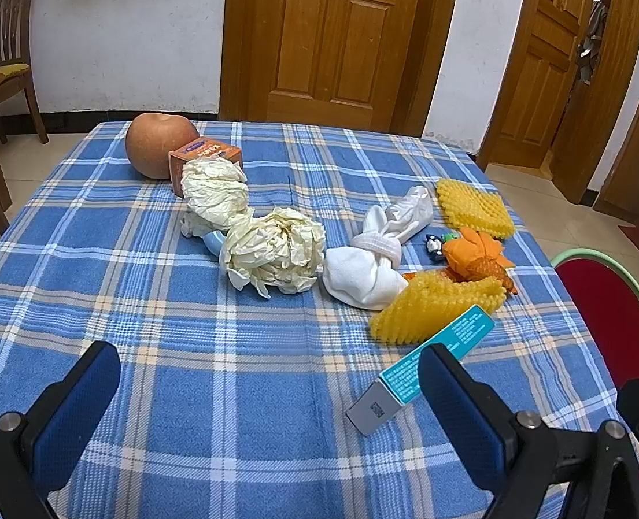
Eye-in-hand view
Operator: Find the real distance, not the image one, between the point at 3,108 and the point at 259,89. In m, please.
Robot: 1.472 m.
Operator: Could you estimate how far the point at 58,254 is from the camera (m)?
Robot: 0.226 m.
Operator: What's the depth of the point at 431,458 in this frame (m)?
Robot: 0.174 m.
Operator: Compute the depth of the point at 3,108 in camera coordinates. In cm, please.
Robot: 122.7 cm.
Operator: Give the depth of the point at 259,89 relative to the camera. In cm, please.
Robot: 165.1 cm.
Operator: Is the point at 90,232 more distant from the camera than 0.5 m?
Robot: No.
